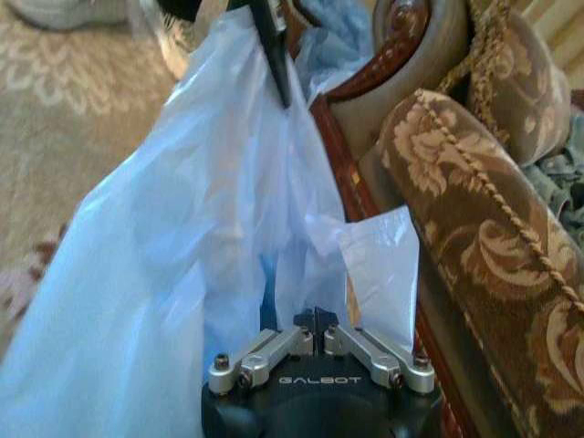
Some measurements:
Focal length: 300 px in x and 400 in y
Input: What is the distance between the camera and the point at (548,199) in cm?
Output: 92.4 centimetres
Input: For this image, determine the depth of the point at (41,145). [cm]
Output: 50.4 centimetres
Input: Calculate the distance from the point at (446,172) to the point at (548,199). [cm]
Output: 51.6 centimetres
